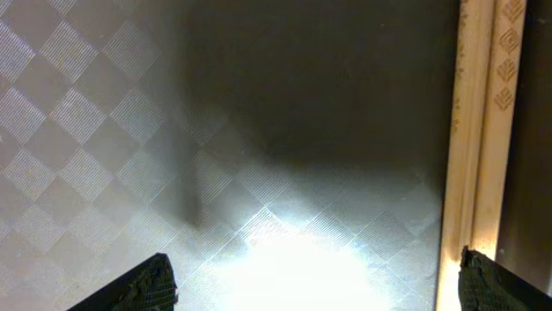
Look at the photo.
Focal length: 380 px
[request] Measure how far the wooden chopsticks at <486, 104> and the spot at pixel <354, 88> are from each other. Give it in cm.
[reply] Around 3.5 cm.
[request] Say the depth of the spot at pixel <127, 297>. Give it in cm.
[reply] Close to 7.9 cm.
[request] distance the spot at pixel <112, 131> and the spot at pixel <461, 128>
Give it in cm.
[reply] approx 9.9 cm
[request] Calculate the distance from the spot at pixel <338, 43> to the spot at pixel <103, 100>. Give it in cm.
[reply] Roughly 6.9 cm in a straight line.
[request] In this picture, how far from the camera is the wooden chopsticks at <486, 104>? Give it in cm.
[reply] It's 9.4 cm away.
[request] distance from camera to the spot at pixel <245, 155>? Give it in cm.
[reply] I'd say 11.0 cm.
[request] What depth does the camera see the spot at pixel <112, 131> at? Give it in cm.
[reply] Its depth is about 11.4 cm.
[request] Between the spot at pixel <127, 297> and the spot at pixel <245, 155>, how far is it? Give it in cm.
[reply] I'd say 4.8 cm.
